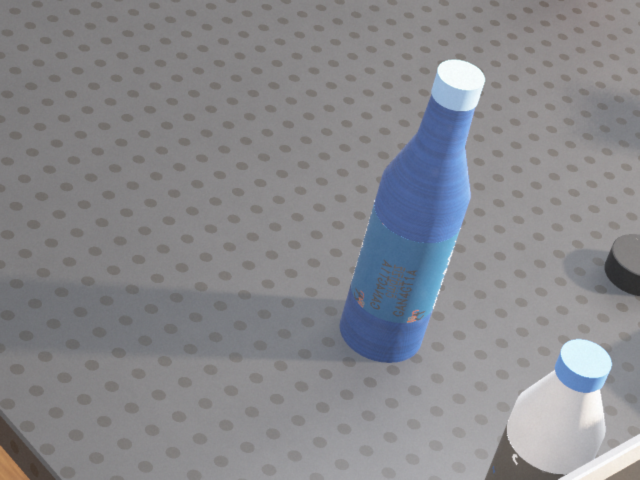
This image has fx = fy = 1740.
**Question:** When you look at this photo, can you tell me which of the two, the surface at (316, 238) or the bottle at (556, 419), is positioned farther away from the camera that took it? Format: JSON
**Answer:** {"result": "surface at (316, 238)"}

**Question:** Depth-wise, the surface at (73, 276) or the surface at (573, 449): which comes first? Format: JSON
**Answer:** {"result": "surface at (573, 449)"}

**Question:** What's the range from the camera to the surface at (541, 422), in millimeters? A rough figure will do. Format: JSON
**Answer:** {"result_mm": 1015}

